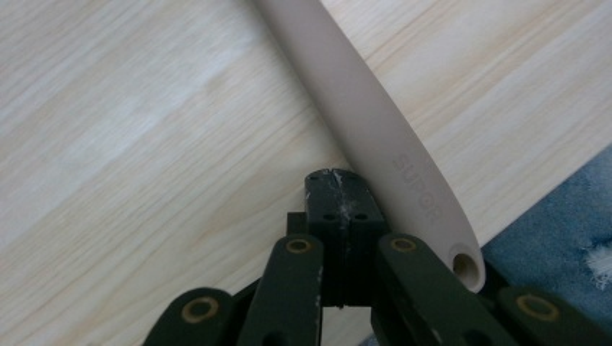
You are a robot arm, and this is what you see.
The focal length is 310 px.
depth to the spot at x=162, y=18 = 0.156 m.
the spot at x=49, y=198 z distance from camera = 0.161 m.
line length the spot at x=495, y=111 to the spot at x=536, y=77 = 0.030 m.
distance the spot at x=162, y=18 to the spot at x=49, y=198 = 0.110 m.
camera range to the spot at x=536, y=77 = 0.174 m.
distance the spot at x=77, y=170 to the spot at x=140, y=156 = 0.033 m.
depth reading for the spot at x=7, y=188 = 0.160 m.
